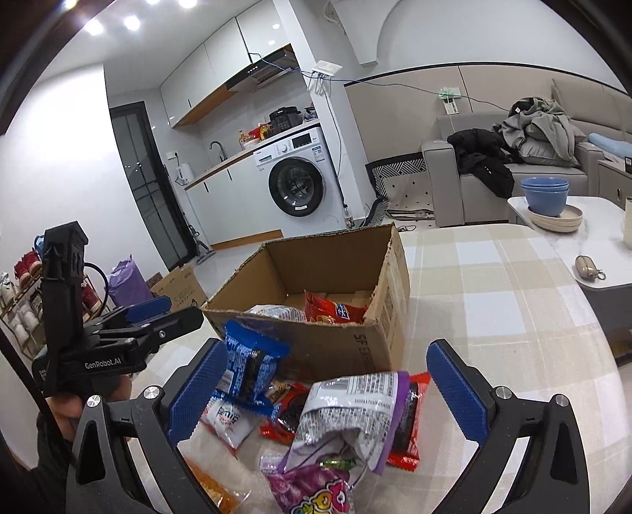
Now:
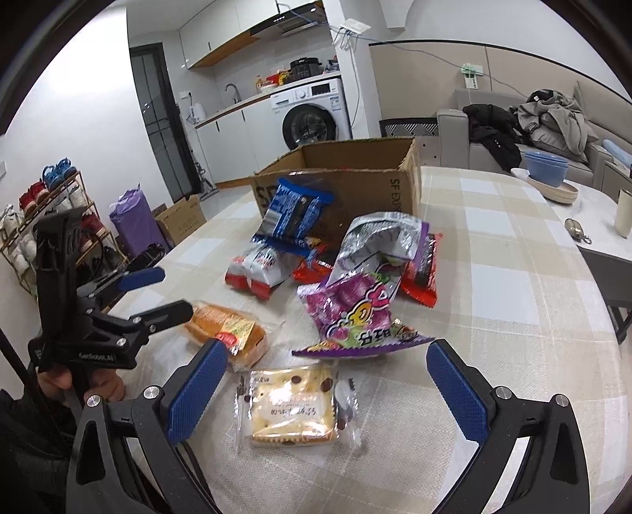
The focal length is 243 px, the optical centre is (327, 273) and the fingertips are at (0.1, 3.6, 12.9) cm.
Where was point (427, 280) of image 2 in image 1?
[406, 446]
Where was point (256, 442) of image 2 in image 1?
out of view
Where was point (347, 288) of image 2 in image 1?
[306, 477]
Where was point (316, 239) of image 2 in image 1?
[283, 382]
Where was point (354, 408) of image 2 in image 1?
out of view
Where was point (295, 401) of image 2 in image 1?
out of view
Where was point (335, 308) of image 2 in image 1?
[296, 493]
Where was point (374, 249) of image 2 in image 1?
[334, 434]
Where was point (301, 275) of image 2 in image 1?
[267, 431]
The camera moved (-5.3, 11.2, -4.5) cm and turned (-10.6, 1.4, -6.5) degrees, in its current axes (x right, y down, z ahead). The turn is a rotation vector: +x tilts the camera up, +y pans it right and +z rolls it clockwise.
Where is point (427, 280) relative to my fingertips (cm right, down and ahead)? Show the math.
Same point in image 1: (406, 446)
Lens distortion: too large to triangulate
Depth by eye ~ 22.4 cm
Right of the camera ~ 9.8 cm
Down from the camera ~ 0.6 cm
Offset = (right, down, depth) - fingertips = (9.8, 0.6, 22.4) - (0.1, 3.6, 12.9) = (9.7, -3.0, 9.5) cm
Between the fingers? no
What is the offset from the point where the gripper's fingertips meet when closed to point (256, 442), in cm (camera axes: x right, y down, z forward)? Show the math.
Same point in image 1: out of view, so can't triangulate
Depth by eye ~ 13.7 cm
Right of the camera ~ -5.0 cm
Down from the camera ~ 12.0 cm
Offset = (right, down, depth) - fingertips = (-5.0, 12.0, 13.7) - (0.1, 3.6, 12.9) = (-5.1, 8.4, 0.8) cm
Between the fingers? no
